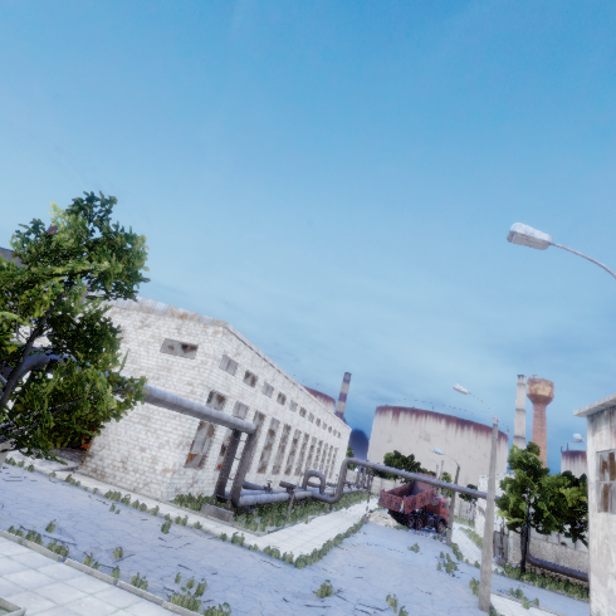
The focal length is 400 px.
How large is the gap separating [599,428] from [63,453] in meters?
33.4

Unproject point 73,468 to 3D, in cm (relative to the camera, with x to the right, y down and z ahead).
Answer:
(-1482, 1002, 2696)

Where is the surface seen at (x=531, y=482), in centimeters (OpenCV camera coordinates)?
(1813, 1399, 3341)

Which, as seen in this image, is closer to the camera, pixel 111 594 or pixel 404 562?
pixel 111 594

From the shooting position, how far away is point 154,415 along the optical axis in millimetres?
27564

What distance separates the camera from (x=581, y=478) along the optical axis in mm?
35289

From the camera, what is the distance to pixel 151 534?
17898 mm

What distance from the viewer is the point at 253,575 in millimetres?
16259

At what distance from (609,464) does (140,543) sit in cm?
2051

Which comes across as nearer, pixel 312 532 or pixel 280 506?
pixel 312 532

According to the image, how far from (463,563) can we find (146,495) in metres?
24.2

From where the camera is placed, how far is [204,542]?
62.0ft

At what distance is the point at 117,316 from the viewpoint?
31.4m

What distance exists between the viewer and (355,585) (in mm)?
18588

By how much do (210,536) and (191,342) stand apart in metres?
12.7

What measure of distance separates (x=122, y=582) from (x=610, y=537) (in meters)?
19.0

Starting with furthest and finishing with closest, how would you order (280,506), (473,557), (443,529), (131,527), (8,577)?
(443,529) > (473,557) > (280,506) > (131,527) > (8,577)

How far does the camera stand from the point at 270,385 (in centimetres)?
3903

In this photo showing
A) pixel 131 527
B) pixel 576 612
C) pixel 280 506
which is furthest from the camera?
pixel 280 506

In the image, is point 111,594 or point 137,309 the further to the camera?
point 137,309

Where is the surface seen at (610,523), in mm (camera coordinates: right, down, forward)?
(12997, 9184, 17726)

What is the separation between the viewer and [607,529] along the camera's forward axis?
17898 mm

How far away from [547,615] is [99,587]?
2330cm
